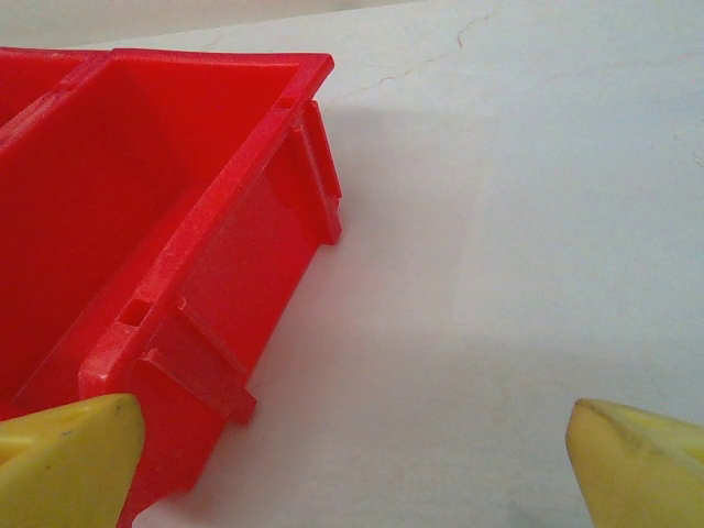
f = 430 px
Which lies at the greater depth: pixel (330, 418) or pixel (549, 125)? pixel (549, 125)
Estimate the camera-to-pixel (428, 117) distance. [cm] approx. 26 cm
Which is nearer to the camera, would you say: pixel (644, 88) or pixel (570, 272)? pixel (570, 272)
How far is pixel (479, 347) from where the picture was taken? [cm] approx. 17 cm
